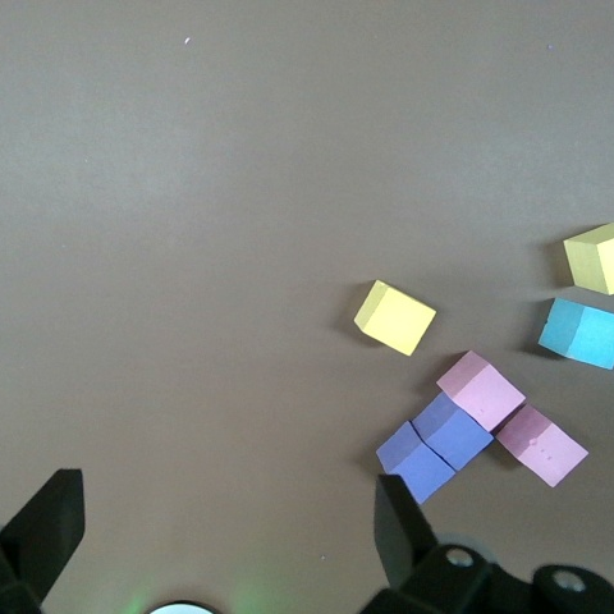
Operator: Would a line sliding down from the top of the photo reach the small pink block at 534,440 before the yellow cube at 394,319?
Robot: no
Operator: Imagine looking back at the camera from the far side of the scene. Would the small pink block at 534,440 be on your left or right compared to the yellow cube at 394,319?
Robot: left
Operator: With x increasing rightward, is the step dx from the image centre to the small pink block at 534,440 positive?
Robot: yes
Operator: With image rows numbered from the top starting at zero, is the row number of the yellow cube at 394,319 larger than that of the small pink block at 534,440?
Robot: no
